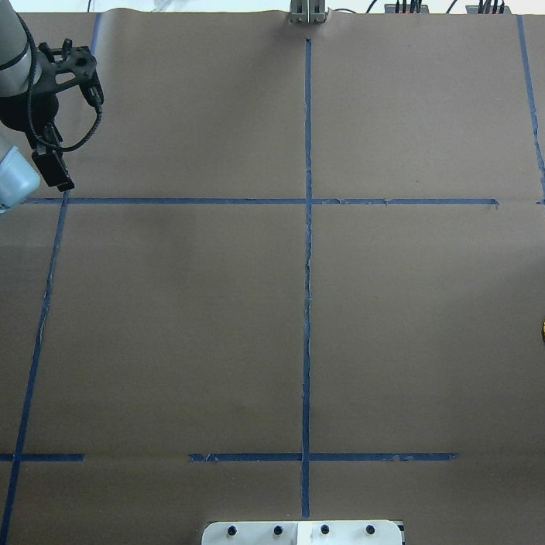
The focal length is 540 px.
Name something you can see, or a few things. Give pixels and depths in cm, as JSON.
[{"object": "black power strip", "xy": [496, 5], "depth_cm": 112.8}, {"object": "aluminium frame post", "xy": [306, 5], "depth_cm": 99.0}]
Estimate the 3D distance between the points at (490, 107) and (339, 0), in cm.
46.2
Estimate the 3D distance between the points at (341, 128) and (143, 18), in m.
0.45
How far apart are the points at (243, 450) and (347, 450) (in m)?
0.15
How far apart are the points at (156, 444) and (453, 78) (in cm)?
79.0
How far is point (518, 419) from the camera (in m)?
0.78
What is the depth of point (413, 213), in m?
0.89
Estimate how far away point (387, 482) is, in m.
0.74
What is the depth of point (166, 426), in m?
0.77
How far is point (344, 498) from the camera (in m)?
0.74
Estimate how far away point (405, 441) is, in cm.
76.5
